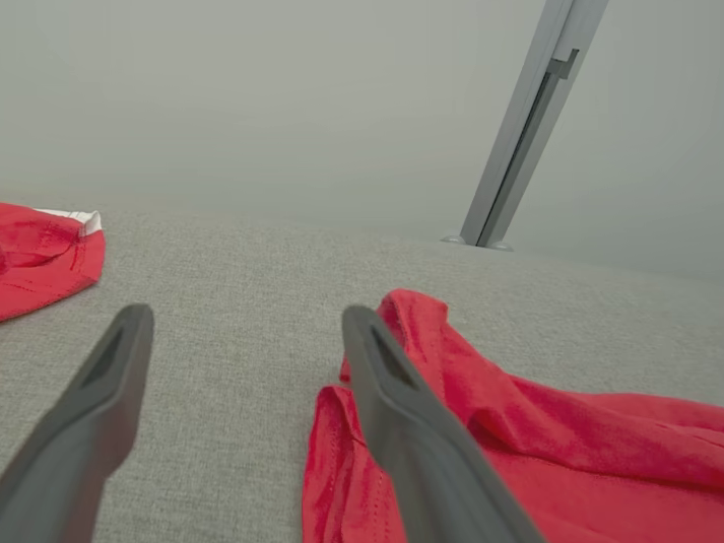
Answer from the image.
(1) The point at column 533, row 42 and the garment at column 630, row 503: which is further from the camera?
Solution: The point at column 533, row 42
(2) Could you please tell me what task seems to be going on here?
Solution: Handling or folding cloth
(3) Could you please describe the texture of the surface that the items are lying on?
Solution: It has a finely speckled, woven fabric-like texture.
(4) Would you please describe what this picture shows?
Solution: Two grey gripper fingers are held above a grey fabric-like surface with red cloth items lying on it, and a metal post stands near a plain pale backdrop.
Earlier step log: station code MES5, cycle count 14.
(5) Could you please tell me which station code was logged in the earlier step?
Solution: The station code logged was MES5.
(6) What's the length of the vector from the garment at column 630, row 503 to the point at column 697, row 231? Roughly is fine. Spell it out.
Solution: Sixty-eight centimetres
